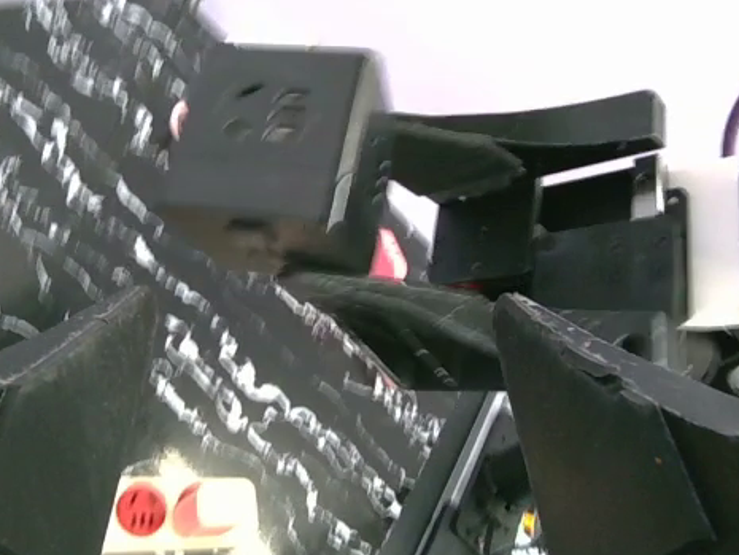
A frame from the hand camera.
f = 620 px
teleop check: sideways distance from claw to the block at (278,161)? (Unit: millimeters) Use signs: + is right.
-14
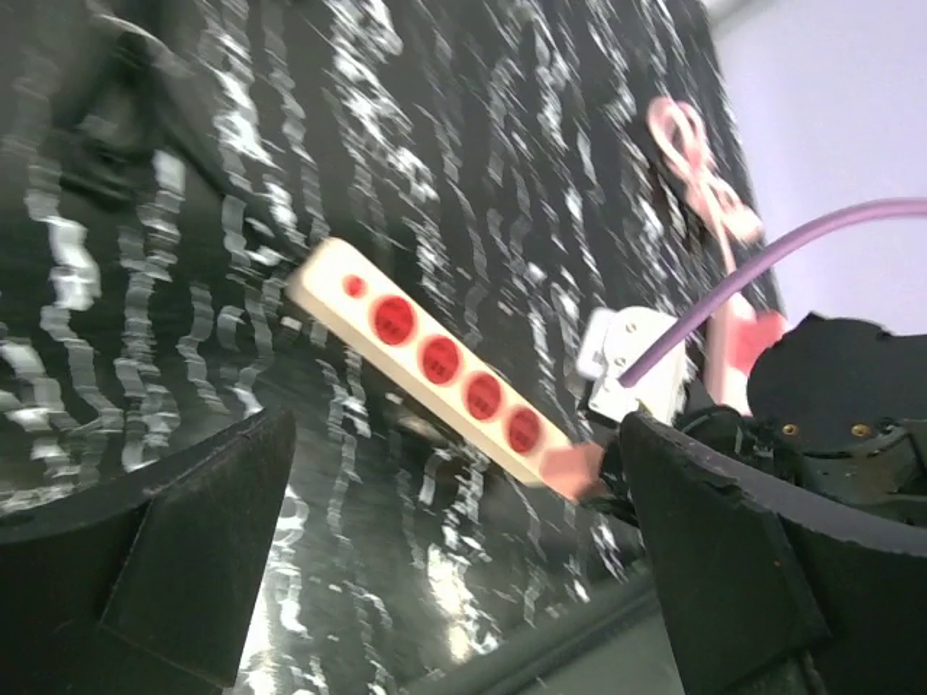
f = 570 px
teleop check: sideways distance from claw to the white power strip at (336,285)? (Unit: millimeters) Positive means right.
-84
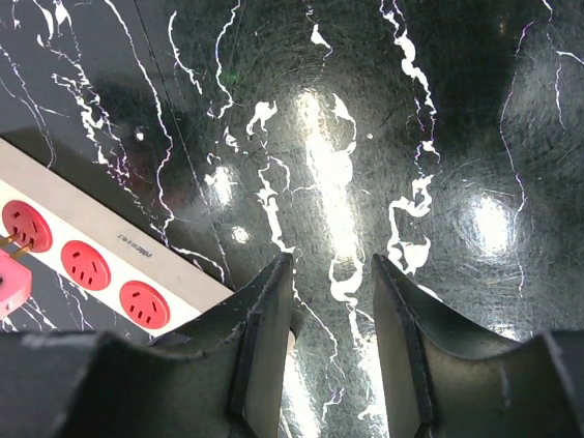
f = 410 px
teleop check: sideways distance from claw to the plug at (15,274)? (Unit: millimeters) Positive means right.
-183
